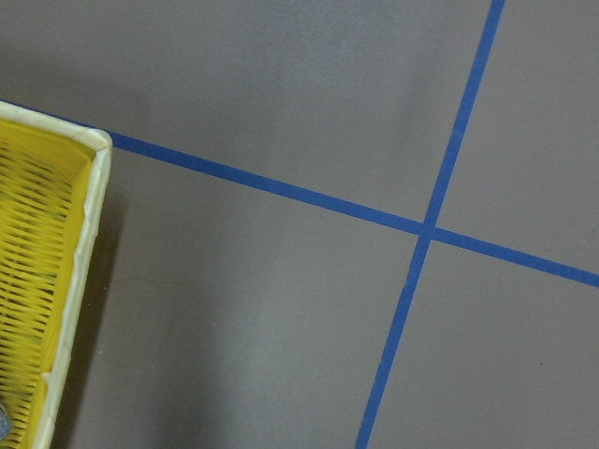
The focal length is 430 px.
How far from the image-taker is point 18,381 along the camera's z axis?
0.308 metres

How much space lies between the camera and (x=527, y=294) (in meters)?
0.351

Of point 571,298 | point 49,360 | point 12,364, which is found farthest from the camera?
point 571,298

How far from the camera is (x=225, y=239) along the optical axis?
0.325 meters

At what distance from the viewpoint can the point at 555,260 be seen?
0.351 m

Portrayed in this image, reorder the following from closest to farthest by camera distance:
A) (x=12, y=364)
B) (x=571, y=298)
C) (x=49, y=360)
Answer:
(x=49, y=360), (x=12, y=364), (x=571, y=298)

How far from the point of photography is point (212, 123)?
0.319 metres

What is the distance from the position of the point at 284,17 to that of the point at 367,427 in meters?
0.324

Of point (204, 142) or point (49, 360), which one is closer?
point (49, 360)

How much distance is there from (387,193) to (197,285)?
162 mm

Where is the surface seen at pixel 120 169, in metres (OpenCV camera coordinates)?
(-0.131, -0.039, 0.315)

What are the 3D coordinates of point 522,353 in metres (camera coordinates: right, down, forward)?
(0.183, 0.107, 0.354)

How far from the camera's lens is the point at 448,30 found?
0.330m

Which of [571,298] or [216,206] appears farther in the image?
[571,298]

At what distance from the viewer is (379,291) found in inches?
13.36

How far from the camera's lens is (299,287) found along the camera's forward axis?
33.3cm

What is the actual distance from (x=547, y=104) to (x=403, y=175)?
5.11 inches

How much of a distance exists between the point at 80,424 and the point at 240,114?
0.262 m

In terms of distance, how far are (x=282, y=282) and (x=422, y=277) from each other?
111 millimetres

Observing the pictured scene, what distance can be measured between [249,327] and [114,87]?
0.203 m

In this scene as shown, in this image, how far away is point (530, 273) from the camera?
1.147 feet

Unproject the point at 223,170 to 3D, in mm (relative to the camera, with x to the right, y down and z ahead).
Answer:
(-57, -39, 321)
